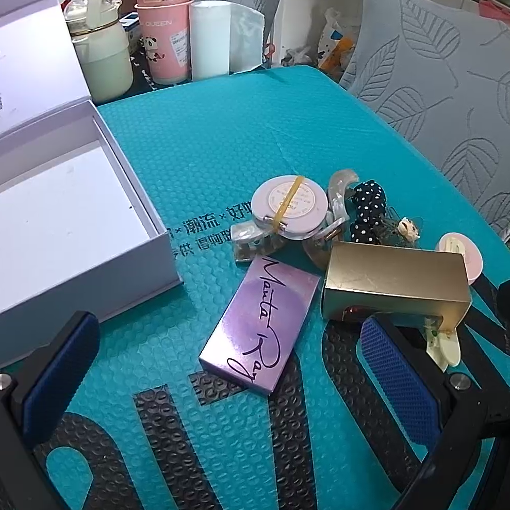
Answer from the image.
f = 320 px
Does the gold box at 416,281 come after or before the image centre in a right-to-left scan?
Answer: before
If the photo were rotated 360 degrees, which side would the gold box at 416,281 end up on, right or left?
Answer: right
